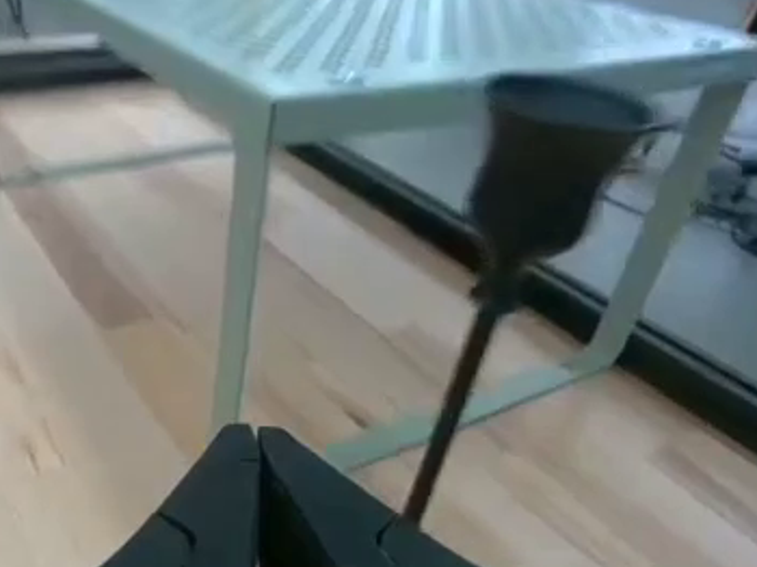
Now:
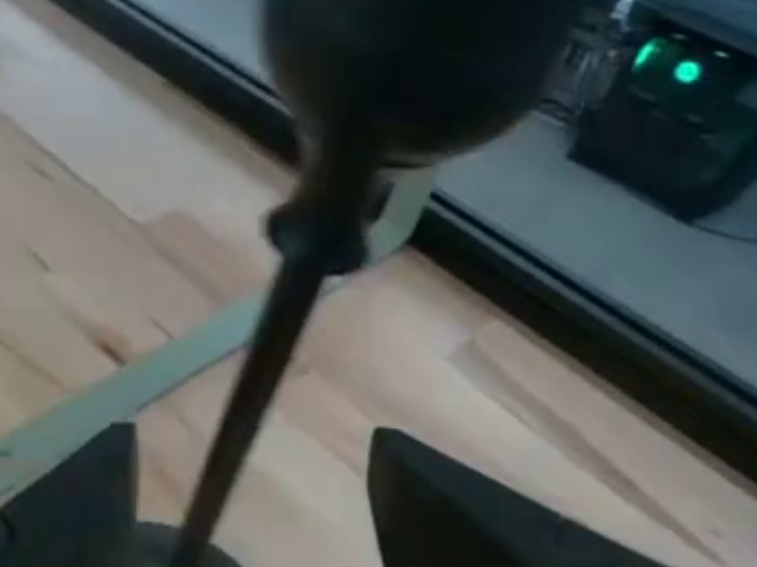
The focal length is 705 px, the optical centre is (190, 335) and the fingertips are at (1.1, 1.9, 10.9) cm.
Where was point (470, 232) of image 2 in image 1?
[675, 355]
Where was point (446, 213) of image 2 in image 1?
[651, 338]
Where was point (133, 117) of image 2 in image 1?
[376, 255]
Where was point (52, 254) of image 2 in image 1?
[316, 348]
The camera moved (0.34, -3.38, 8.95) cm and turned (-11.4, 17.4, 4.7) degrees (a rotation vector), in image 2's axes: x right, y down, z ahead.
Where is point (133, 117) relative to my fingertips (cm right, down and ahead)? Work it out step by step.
Match in image 1: (376, 255)
Lens distortion: small, but there's too little parallax to triangulate reliably
Estimated depth ≈ 34.1 cm
Right of the camera = (x - centre x) * depth / focal length = (133 - 190) * 34.1 / 705 = -2.8 cm
Down from the camera = (y - centre y) * depth / focal length = (117 - 335) * 34.1 / 705 = -10.5 cm
Offset = (right, down, depth) - fingertips = (-2.8, -10.5, 34.1) - (1.1, 1.9, 10.9) = (-3.9, -12.4, 23.2) cm
Between the fingers? no
